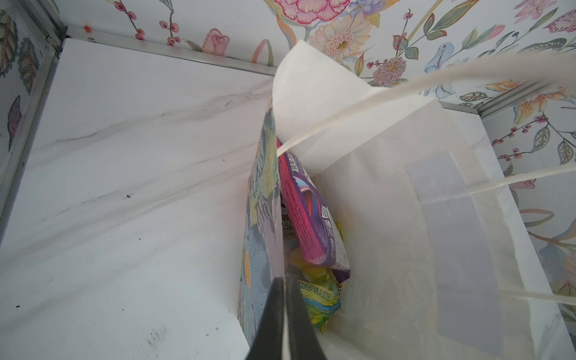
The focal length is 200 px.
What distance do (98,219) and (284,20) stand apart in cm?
45.0

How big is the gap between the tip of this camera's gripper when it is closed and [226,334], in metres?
0.267

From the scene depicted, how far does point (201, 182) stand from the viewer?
1.118ft

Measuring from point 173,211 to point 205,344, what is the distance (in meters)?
0.181

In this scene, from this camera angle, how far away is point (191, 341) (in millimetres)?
275

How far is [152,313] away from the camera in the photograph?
271mm

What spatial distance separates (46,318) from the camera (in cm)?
24.0

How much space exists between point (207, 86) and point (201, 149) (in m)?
0.128

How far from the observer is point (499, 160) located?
0.706 m

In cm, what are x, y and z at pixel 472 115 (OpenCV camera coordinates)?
(62.9, -18.8, 68.1)

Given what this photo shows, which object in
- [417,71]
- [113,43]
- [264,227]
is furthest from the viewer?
[417,71]

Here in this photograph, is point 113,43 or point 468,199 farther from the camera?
point 113,43

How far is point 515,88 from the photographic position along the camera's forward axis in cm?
65.7

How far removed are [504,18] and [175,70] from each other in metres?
0.725

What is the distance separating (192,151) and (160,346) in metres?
0.262

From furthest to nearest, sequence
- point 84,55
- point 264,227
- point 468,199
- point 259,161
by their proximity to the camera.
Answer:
point 84,55 → point 468,199 → point 259,161 → point 264,227

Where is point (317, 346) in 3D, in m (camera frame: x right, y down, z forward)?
(0.010, 0.048, 0.060)

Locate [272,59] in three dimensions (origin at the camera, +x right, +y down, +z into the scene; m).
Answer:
(-0.031, -0.255, 0.479)

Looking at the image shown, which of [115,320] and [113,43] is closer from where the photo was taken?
[115,320]

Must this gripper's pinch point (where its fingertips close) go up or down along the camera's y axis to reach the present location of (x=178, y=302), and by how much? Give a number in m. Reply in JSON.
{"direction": "down", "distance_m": 0.116}

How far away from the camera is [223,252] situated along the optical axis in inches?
12.59

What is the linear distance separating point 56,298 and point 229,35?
1.554 ft

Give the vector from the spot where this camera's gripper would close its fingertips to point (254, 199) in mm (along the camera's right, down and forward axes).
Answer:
(-22, -34, 58)

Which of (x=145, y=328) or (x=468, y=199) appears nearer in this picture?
(x=468, y=199)

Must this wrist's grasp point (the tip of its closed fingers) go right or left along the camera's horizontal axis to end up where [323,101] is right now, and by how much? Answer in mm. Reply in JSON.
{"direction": "right", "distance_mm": 32}

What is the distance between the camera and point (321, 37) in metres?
0.446

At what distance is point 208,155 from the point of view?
0.359 m
